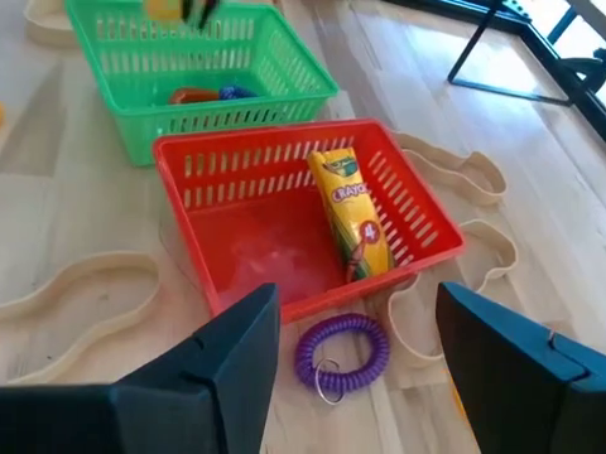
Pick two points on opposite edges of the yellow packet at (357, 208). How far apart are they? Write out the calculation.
Actual span ≈ 3.0 cm
Opposite edges: (329, 218), (373, 203)
Span in the image = sqrt((373 - 329)^2 + (218 - 203)^2) = 46 px
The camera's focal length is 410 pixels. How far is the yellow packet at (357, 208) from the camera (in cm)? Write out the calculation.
Distance from the camera = focal length * actual span / span in the image = 410 * 3.0 / 46 = 26.7 cm
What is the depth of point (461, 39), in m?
0.567
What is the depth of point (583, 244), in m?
0.376
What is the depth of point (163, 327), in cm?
21.3
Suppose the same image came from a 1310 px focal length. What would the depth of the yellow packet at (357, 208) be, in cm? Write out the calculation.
Distance from the camera = focal length * actual span / span in the image = 1310 * 3.0 / 46 = 85.4 cm
